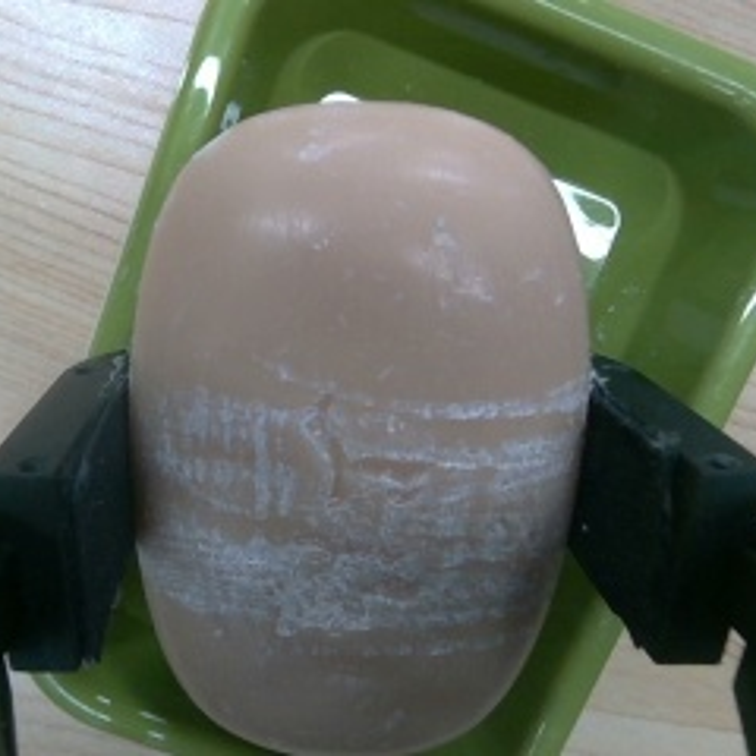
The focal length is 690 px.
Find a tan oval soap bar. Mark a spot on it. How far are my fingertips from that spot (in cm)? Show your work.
Where the fingertips would meet: pixel (358, 417), depth ~ 11.2 cm
Tan oval soap bar: pixel (357, 398), depth ~ 7.1 cm
Forward = object depth - fingertip depth = 7.1 - 11.2 = -4.1 cm
Right of the fingertips ~ -0.3 cm
Down from the fingertips ~ -0.4 cm
Distance = sqrt(forward**2 + right**2 + down**2) = sqrt((-4.1)**2 + (-0.3)**2 + (-0.4)**2) = 4.1 cm
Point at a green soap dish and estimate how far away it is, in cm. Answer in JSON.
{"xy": [669, 133], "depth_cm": 10.9}
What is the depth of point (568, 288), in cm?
7.6
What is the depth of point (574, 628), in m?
0.115
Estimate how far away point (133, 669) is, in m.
0.114
